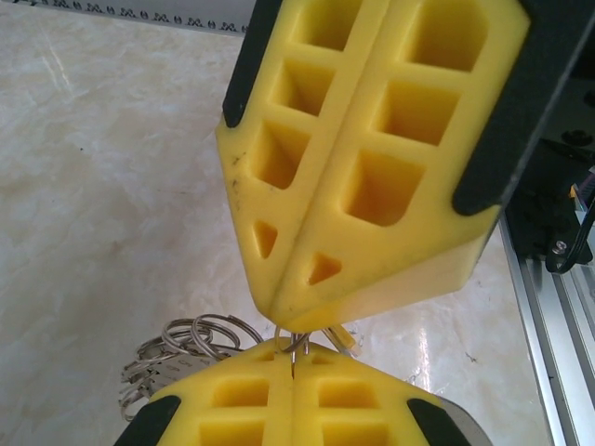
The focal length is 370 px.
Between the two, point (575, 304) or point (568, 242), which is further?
point (568, 242)

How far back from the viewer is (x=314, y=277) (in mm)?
61

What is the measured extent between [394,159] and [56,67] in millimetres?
560

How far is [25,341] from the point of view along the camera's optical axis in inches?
10.69

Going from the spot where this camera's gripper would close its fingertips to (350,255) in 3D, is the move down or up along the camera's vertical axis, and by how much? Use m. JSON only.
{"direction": "up", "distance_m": 0.030}

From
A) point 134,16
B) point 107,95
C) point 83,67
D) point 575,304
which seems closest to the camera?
point 575,304

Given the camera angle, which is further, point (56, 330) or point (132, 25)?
point (132, 25)

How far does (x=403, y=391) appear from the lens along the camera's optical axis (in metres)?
0.07

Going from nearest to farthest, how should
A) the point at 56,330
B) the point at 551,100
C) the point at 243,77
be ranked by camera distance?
the point at 551,100 < the point at 243,77 < the point at 56,330

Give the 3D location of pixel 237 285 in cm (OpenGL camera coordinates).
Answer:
(-4.6, -5.1, -31.1)

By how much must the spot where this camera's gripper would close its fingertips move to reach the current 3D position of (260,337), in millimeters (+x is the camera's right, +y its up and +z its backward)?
(-24, -49, -179)

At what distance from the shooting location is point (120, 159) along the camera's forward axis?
385mm

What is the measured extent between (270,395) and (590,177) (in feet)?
1.66

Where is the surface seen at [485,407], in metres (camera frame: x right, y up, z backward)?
(0.144, -0.135, -0.268)

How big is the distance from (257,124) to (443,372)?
0.28 metres

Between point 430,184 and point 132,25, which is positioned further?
point 132,25

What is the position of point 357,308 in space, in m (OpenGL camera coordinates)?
(0.012, -0.015, -0.066)

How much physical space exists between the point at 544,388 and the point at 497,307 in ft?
0.22

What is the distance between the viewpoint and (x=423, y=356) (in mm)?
287

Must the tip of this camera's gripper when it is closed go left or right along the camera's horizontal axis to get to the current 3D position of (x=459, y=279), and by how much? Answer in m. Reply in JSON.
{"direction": "right", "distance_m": 0.028}

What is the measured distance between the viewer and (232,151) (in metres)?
0.07

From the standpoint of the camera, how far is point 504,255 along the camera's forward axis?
1.148 ft

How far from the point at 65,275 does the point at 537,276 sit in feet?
1.38

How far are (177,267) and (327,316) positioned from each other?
0.897 feet

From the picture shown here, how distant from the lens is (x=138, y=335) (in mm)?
280

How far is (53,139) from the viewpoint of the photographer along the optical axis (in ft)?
1.29

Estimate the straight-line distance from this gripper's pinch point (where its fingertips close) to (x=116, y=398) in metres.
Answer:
0.22
